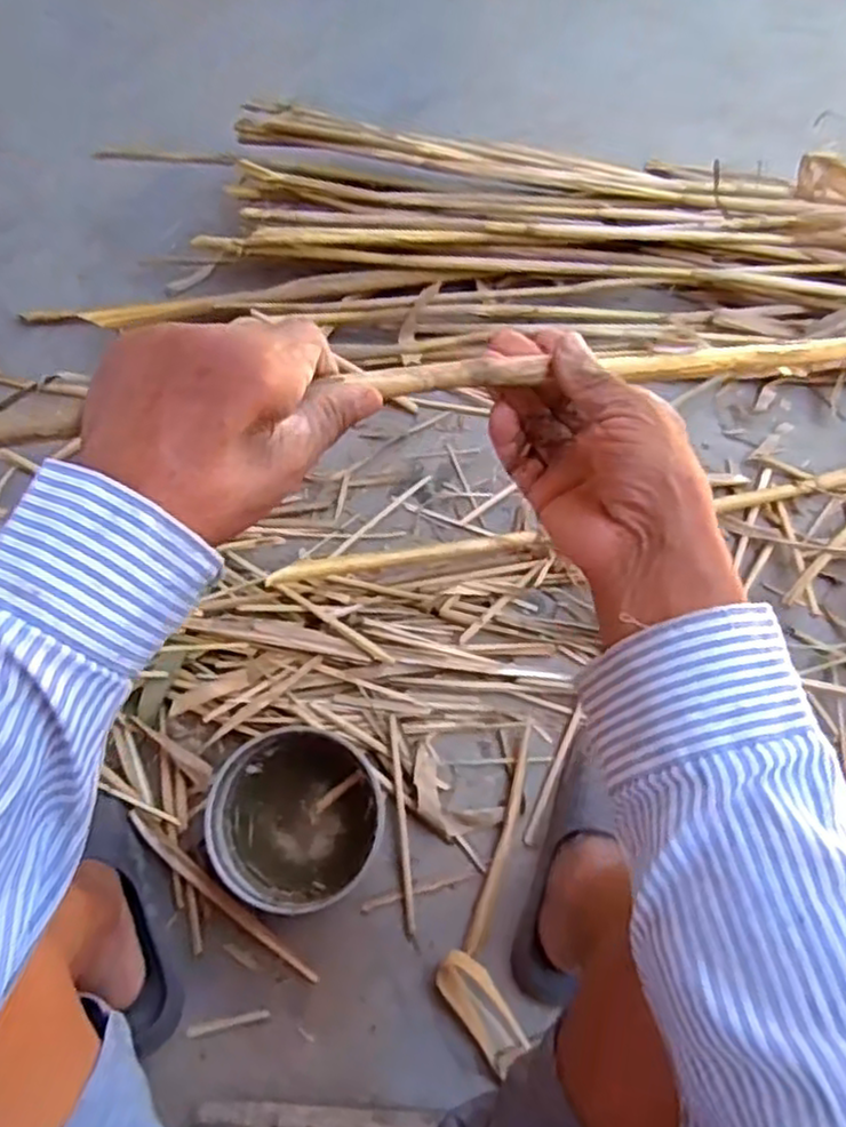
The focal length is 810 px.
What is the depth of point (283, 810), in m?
0.734
